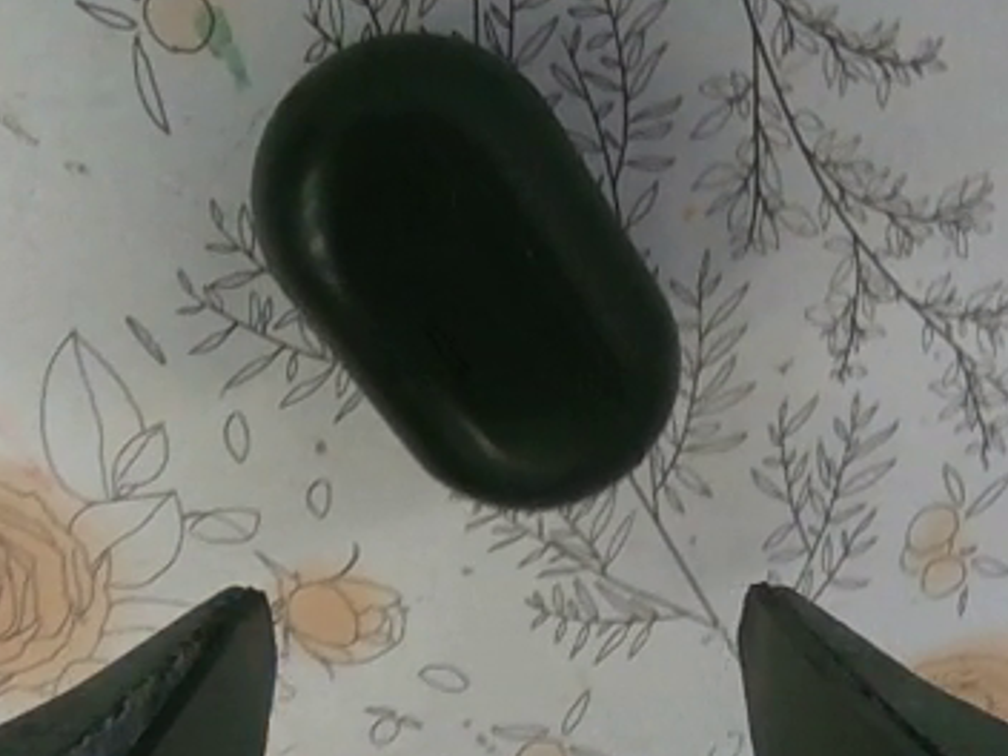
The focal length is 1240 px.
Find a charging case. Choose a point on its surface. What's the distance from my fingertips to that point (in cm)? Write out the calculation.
Where the fingertips would meet: at (503, 610), depth: about 14.9 cm
Charging case: at (465, 264), depth: about 14.8 cm
Forward = object depth - fingertip depth = 14.8 - 14.9 = -0.1 cm
Right of the fingertips: about -0.5 cm
Down from the fingertips: about -4.1 cm
Straight-line distance = sqrt(forward^2 + right^2 + down^2) = sqrt((-0.1)^2 + (-0.5)^2 + (-4.1)^2) = 4.1 cm
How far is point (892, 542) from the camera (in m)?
0.207
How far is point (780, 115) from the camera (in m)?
0.169
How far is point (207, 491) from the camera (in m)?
0.180
